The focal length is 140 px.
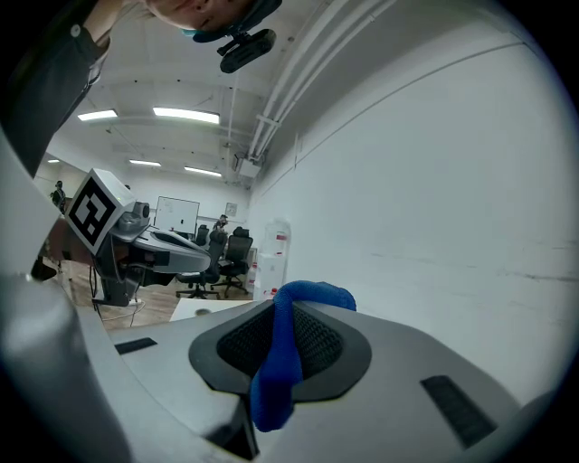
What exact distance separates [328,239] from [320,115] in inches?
58.07

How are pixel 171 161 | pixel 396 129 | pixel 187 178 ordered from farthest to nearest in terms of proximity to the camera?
pixel 187 178, pixel 171 161, pixel 396 129

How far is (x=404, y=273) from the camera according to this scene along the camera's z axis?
51.8cm

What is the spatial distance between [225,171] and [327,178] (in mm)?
4778

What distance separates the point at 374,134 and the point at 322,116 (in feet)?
3.014

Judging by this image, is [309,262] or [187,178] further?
[187,178]

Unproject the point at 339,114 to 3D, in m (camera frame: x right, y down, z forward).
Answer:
(0.486, -1.112, 1.019)

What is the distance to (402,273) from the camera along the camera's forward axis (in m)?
0.531

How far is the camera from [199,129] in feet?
8.681

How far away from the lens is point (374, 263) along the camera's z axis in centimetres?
68.4

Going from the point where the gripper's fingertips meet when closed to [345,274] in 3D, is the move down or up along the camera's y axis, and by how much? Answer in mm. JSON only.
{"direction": "down", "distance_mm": 236}

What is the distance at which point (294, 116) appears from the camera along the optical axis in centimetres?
213.9

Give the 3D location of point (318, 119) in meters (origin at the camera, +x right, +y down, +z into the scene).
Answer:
(0.366, -1.342, 1.355)

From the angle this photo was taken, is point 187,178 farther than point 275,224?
Yes

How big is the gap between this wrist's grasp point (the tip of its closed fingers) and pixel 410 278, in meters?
0.703

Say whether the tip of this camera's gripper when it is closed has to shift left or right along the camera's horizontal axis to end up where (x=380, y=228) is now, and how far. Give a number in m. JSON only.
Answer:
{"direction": "right", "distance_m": 0.515}

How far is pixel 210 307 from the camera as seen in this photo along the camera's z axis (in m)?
0.488

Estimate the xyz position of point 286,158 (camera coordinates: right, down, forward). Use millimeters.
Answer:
(-35, -1267, 2211)

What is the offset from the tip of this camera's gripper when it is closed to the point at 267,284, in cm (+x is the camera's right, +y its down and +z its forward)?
(-24.1, 57.1, 144.6)

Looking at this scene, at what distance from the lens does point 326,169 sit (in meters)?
1.182

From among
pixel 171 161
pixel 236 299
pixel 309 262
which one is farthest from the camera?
pixel 171 161

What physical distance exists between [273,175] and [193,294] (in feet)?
8.488

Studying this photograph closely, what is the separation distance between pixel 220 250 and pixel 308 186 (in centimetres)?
141.2

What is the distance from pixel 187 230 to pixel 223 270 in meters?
2.229

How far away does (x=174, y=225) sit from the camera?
10.400ft

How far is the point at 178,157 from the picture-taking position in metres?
3.696

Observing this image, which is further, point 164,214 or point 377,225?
point 164,214
